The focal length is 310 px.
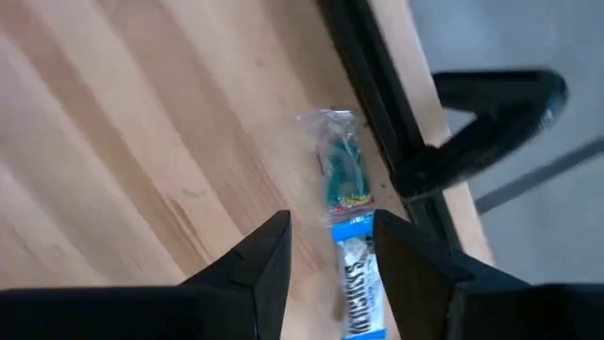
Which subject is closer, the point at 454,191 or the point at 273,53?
the point at 273,53

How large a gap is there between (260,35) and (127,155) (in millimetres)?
97

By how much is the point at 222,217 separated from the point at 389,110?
113 mm

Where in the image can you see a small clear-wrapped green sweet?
[340, 170]

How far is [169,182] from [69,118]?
59mm

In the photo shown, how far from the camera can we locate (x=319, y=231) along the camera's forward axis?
0.632 feet

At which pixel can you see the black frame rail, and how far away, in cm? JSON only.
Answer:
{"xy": [377, 124], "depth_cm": 16.8}

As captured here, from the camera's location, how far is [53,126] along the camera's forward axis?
0.518ft

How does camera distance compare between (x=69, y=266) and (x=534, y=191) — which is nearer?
(x=69, y=266)

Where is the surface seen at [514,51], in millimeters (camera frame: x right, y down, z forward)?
(723, -417, 1062)

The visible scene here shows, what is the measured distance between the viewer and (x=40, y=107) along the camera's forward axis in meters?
0.15

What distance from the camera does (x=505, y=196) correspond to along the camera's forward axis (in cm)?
120.1

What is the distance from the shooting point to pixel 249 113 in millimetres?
168

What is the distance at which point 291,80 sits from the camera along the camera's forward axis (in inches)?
6.52

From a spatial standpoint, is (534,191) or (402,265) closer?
(402,265)

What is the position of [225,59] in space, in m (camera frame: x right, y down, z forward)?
(-0.043, -0.058, 0.159)

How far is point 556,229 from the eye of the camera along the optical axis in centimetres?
124.5

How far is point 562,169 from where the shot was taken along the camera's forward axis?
3.893 feet

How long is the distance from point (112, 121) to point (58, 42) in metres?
0.04

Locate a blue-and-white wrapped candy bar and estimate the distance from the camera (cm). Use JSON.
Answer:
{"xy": [359, 284], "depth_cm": 19.3}
